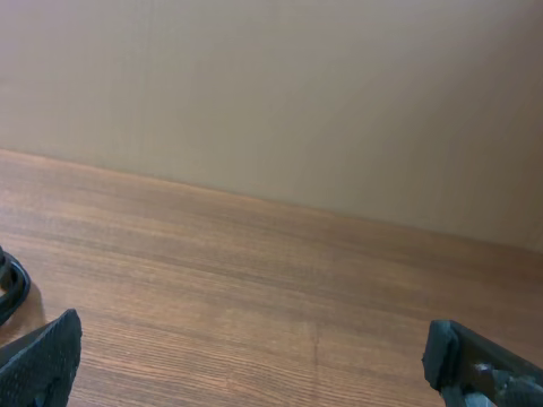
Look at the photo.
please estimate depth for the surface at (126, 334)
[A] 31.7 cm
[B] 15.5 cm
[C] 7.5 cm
[A] 31.7 cm
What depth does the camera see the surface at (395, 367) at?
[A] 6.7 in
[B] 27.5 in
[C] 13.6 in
[C] 13.6 in
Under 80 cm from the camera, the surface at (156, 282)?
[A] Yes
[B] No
[A] Yes
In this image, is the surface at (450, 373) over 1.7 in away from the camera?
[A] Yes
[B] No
[A] Yes
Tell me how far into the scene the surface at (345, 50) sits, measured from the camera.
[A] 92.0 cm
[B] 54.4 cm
[B] 54.4 cm
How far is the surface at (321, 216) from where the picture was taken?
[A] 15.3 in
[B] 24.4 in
[B] 24.4 in
